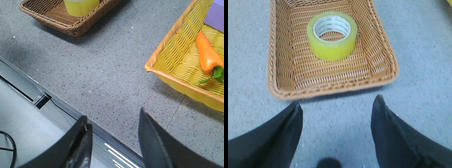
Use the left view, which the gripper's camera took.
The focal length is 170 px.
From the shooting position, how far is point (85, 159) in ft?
0.32

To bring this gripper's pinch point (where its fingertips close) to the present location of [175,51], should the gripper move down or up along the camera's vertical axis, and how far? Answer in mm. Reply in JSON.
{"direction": "up", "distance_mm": 94}

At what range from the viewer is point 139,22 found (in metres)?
0.52

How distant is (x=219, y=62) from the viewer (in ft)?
1.08

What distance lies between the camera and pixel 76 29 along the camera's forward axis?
43.5 centimetres

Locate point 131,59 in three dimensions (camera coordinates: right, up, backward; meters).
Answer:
(0.051, 0.050, -0.431)

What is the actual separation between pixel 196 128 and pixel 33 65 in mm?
407

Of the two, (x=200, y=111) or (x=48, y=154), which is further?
(x=200, y=111)

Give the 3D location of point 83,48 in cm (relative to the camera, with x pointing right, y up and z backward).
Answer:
(-7.6, 8.7, -47.5)

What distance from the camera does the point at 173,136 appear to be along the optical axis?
310 millimetres

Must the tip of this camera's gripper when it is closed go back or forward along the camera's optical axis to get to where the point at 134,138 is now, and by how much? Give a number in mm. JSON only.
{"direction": "forward", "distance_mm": 199}

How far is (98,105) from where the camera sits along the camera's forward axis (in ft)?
1.20

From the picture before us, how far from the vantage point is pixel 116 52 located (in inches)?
17.77

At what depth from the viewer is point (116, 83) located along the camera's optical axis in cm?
39.3

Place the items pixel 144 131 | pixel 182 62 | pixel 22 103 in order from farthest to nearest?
pixel 22 103 > pixel 182 62 > pixel 144 131

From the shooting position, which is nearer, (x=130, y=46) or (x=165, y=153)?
(x=165, y=153)

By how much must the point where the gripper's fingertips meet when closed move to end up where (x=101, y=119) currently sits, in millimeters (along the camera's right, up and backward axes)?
(-21, -48, -228)

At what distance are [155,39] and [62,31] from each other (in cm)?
25.8

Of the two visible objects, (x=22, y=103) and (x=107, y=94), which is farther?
(x=22, y=103)

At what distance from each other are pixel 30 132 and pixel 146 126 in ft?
4.60

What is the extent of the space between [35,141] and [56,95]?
1.04 metres

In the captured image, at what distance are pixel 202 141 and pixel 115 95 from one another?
0.18 metres

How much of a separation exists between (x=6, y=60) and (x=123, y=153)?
395 mm

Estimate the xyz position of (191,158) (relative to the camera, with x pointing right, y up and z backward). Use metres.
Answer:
(0.030, -0.029, -0.065)

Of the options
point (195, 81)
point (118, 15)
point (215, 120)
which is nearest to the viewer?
point (215, 120)

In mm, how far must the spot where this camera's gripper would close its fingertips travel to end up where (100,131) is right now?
247

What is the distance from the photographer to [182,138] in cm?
30.7
